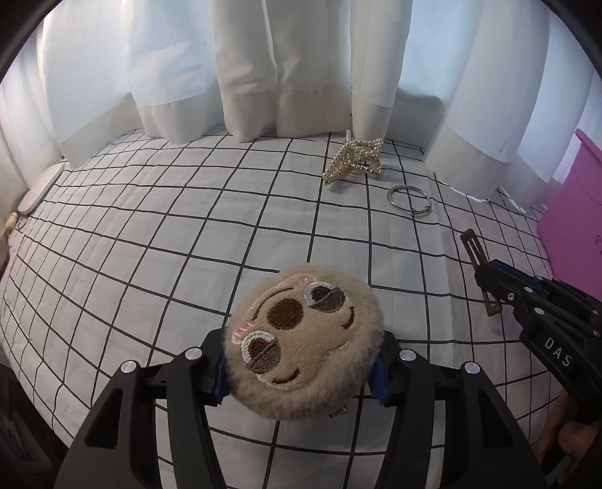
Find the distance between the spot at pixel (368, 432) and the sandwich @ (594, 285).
Not in frame
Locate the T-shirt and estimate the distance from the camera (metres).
Not in the image
Checking: how far is the plush charm from my camera right now?
0.078 m
Checking: how far is the spot at pixel (320, 306) from my camera right now?
0.087 m
